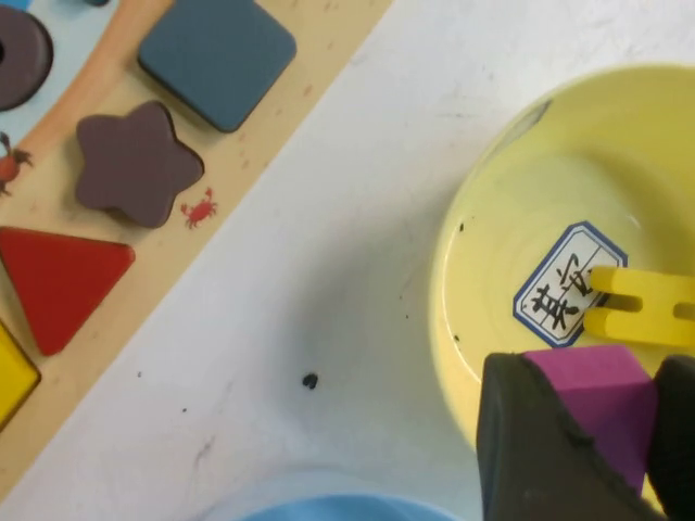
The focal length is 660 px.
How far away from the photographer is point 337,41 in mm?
219

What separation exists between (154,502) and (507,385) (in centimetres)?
15.7

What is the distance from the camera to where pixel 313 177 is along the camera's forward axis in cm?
21.9

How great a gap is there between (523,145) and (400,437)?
10.4cm

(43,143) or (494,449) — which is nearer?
(494,449)

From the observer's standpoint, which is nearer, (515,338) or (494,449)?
(494,449)

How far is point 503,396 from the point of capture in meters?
0.097

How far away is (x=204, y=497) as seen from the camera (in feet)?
0.713

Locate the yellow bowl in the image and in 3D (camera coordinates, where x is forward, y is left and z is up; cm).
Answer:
[521, 195], at (22.0, -5.7, 2.4)

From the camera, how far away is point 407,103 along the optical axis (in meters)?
0.222

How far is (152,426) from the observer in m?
0.216

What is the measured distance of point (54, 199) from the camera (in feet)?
0.689

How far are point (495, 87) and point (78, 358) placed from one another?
163mm

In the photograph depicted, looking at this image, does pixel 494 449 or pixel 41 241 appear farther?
pixel 41 241

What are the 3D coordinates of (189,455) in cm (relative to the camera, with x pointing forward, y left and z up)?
(21.7, 5.2, -6.1)

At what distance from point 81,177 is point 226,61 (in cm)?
5.8

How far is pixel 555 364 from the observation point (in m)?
0.117

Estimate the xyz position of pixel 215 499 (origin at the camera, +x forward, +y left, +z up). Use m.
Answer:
(0.218, 0.044, -0.076)
